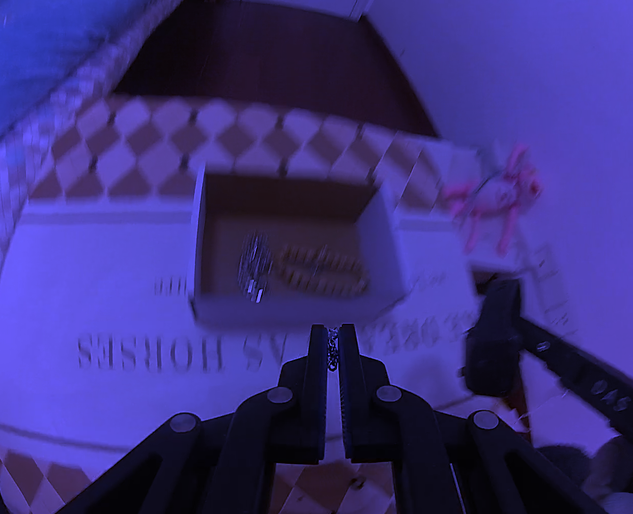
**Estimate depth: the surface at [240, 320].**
around 269 mm

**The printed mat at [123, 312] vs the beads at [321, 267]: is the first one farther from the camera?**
nope

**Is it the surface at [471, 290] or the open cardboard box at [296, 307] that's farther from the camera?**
the surface at [471, 290]

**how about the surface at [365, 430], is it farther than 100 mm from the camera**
nope

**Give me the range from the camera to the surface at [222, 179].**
around 270 mm

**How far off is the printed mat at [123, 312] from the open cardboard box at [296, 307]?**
around 162 mm

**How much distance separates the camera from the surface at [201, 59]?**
around 1118 mm

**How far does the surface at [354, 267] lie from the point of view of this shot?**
around 333 mm

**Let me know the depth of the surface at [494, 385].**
around 146 mm

